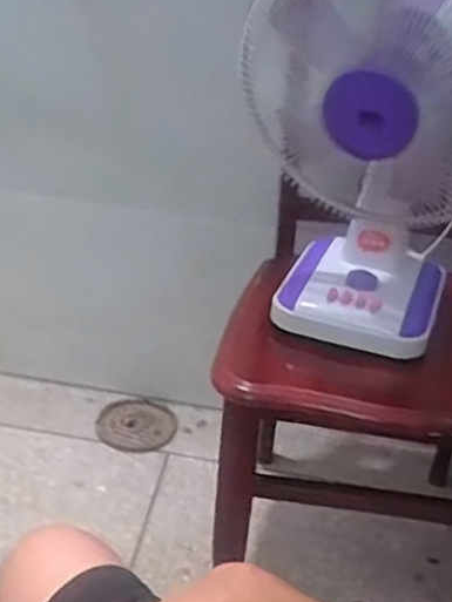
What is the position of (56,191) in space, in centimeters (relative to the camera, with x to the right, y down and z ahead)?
(-31.9, -20.4, 154.0)

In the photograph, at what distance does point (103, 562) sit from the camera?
0.605 metres

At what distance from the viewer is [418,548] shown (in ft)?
4.246

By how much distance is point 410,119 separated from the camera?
83.8 cm

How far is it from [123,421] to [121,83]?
23.71 inches

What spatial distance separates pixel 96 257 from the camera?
1.600 meters

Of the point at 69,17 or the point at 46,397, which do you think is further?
the point at 46,397

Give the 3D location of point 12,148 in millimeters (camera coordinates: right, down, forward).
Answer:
(-393, -279, 1510)

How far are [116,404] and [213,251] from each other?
35.1 cm

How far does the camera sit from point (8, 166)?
1.531 metres

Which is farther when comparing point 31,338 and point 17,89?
point 31,338

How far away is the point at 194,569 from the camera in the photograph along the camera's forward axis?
121.4 cm

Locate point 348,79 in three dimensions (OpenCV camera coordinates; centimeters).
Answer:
(12.2, -22.0, 82.2)

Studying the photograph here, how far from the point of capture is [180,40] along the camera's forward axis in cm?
127.6

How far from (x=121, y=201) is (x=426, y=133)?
755 mm

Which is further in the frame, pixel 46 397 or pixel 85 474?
pixel 46 397

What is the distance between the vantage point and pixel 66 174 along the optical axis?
5.003ft

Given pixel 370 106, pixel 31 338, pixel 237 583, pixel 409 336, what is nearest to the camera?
pixel 237 583

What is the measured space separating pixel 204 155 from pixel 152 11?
25.4cm

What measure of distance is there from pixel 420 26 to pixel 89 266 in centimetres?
96.3

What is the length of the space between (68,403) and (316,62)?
91.4 centimetres

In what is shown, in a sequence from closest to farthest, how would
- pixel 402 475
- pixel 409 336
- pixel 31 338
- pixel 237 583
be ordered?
pixel 237 583, pixel 409 336, pixel 402 475, pixel 31 338

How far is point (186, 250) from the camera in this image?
1.504m
